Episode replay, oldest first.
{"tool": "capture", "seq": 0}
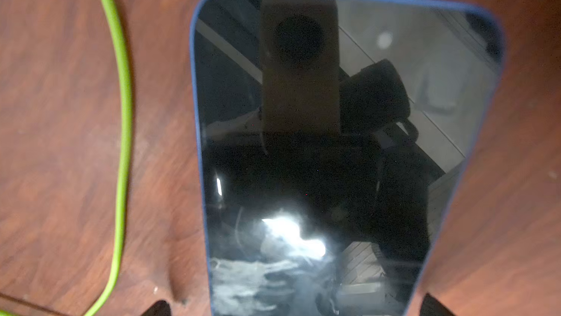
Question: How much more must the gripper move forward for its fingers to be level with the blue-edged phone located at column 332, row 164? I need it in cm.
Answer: Approx. 0.8 cm

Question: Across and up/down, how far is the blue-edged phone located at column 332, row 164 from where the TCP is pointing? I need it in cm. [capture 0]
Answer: Right 1.1 cm, then up 5.2 cm

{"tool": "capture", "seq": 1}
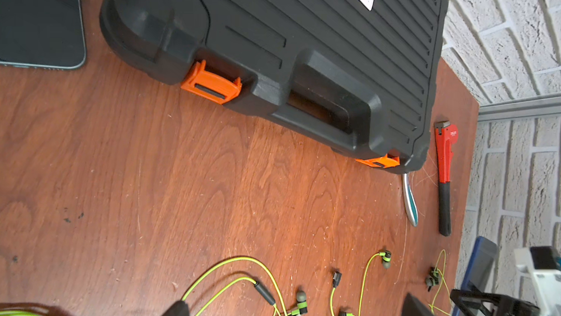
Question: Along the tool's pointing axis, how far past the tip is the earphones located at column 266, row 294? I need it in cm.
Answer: Approx. 12.6 cm

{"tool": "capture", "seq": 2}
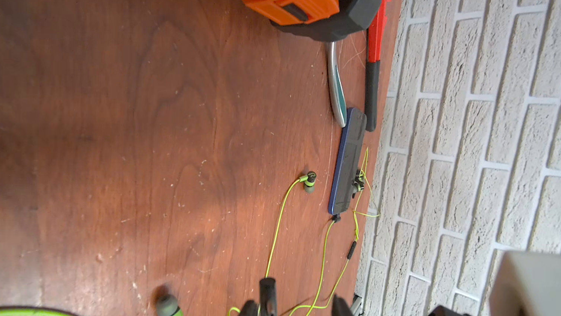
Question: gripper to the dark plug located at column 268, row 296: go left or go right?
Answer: Left

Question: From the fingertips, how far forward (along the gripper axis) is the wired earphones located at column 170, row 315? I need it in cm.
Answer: Approx. 3.7 cm

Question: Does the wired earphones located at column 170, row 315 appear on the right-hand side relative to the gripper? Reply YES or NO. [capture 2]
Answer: NO

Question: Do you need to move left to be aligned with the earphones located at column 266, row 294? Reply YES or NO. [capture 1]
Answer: YES

